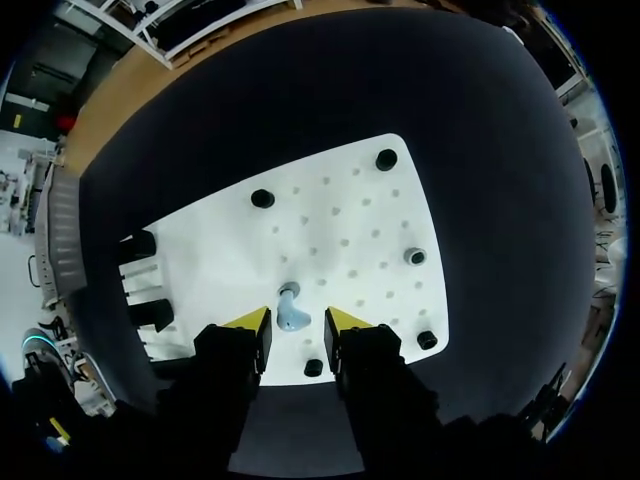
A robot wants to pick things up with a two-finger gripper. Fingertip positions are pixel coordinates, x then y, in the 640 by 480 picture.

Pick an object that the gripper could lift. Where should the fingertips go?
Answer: [[246, 287], [351, 317]]

